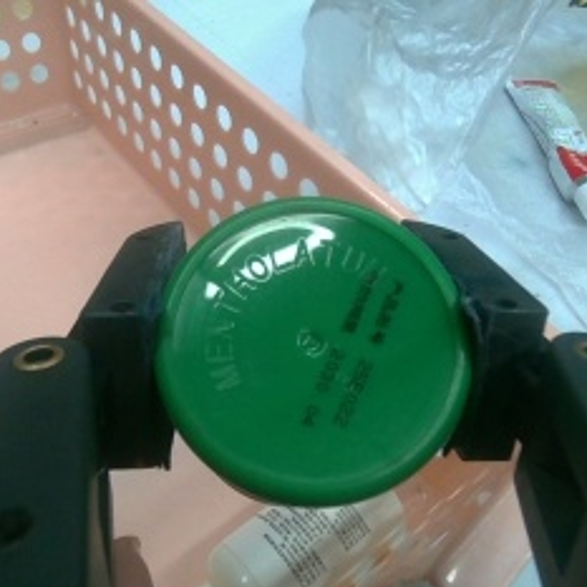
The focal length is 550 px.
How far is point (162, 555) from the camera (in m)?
0.166
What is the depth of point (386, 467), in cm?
7.5
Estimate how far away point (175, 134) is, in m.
0.221
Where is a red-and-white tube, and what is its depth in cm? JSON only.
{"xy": [578, 170], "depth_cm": 28.2}
